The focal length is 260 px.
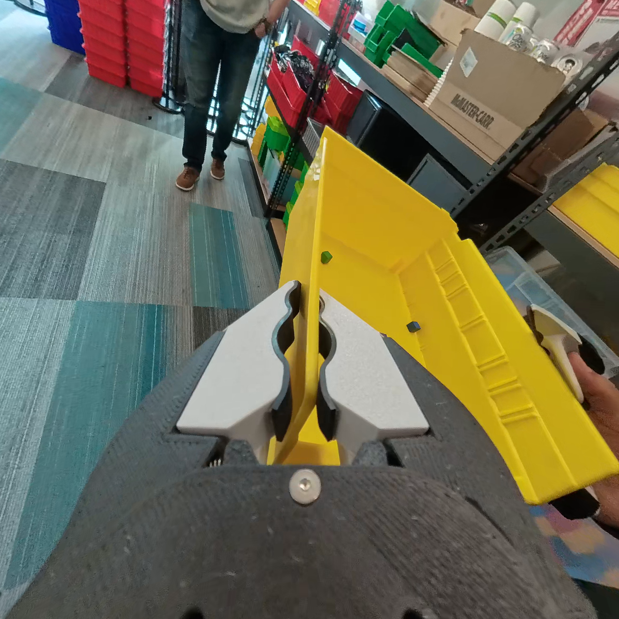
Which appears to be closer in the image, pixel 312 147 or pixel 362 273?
pixel 362 273

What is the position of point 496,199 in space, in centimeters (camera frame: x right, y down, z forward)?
(52.7, -31.0, 73.4)

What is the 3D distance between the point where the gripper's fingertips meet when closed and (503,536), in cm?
12.5

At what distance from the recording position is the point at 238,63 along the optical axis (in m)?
1.58

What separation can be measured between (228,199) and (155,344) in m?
1.36

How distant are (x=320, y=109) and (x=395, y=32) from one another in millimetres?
663

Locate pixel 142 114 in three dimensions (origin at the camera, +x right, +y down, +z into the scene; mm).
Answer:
(-1446, -1683, 2247)

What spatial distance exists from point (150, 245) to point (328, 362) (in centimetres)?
169.0

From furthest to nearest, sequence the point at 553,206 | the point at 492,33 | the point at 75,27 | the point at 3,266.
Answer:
the point at 75,27
the point at 3,266
the point at 492,33
the point at 553,206

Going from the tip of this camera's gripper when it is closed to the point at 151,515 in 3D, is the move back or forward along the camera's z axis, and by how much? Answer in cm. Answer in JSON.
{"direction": "back", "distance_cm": 10.6}

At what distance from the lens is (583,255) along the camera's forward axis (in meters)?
0.54

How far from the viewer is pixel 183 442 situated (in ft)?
0.20

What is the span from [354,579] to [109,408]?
1.22 m

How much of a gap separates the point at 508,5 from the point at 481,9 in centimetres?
59.7

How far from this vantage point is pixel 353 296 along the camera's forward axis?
0.30 metres

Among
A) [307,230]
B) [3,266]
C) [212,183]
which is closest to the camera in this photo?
[307,230]

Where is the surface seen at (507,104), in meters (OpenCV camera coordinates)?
(0.483, -0.499, 0.632)

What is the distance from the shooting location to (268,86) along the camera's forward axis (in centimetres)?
206.8

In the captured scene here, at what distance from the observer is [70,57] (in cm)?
227.9

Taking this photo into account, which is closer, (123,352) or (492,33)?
(492,33)

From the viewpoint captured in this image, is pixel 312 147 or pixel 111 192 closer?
pixel 312 147

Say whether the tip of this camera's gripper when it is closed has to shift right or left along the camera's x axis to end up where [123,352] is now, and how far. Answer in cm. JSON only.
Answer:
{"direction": "left", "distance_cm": 77.8}

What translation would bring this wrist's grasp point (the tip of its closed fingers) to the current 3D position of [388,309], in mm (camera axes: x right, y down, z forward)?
(98, 14, 167)

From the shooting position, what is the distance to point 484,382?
0.24m

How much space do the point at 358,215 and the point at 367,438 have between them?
0.30m

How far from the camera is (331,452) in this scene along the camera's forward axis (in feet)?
0.52

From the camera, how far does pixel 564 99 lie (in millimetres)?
553
